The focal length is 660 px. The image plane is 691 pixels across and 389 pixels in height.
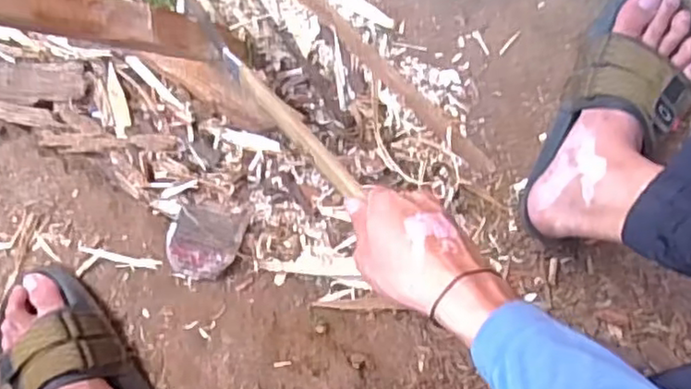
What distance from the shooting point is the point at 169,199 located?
0.71 meters

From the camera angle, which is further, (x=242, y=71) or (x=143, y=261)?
(x=143, y=261)

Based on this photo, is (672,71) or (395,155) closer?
(672,71)

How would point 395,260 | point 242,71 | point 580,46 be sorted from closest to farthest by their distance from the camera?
point 395,260 → point 242,71 → point 580,46

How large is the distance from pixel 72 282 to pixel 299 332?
231mm

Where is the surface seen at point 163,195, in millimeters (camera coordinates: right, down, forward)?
(-196, 1, 714)

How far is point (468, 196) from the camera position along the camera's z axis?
2.395 ft

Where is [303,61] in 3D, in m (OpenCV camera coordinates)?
(-0.046, -0.147, 0.730)

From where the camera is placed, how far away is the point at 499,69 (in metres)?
0.69

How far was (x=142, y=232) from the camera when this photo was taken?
692mm

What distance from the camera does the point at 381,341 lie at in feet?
2.30

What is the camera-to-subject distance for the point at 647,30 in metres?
0.62

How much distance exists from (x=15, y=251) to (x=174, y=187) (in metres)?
0.17

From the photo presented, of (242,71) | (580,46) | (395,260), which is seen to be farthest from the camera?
(580,46)

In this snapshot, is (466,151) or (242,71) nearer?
(242,71)

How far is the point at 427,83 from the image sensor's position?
0.71 m

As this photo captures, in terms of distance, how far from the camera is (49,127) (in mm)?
720

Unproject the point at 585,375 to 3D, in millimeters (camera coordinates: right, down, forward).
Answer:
(134, 101, 361)

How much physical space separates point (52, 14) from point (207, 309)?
32.6 centimetres

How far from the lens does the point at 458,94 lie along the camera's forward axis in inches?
27.86

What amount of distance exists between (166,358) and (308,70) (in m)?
0.34

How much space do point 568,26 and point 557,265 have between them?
0.26 meters

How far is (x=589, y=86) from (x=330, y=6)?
0.28 metres
